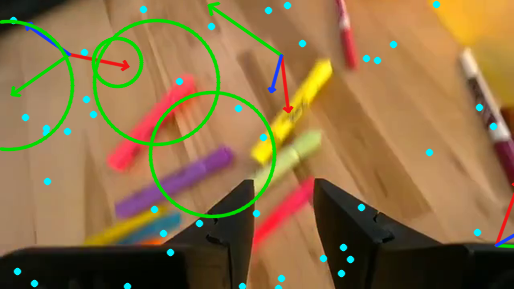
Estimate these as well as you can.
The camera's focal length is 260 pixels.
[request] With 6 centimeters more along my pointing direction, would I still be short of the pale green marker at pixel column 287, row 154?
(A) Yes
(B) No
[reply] A
